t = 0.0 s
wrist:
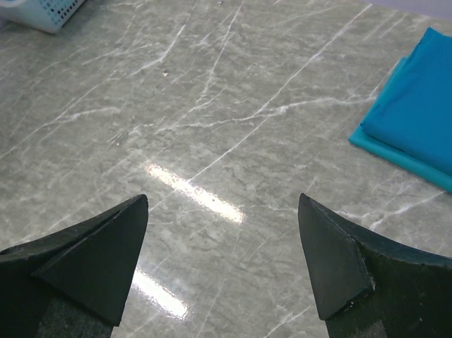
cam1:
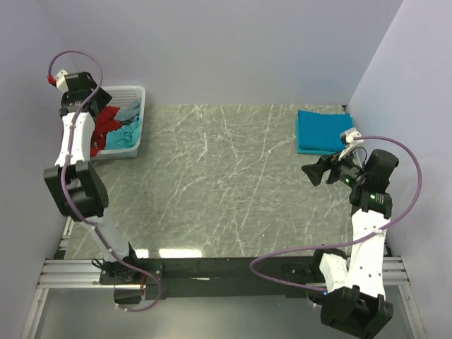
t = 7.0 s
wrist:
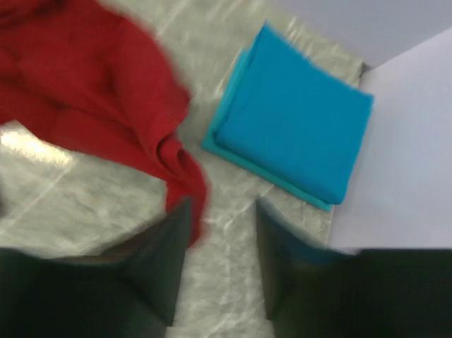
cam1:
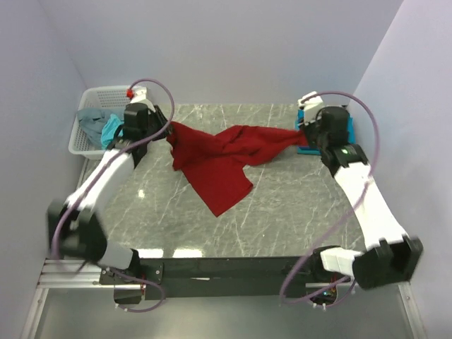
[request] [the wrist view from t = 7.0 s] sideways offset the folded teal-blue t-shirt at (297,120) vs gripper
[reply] 104 millimeters right
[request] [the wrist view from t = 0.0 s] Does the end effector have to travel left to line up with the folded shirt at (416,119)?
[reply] nope
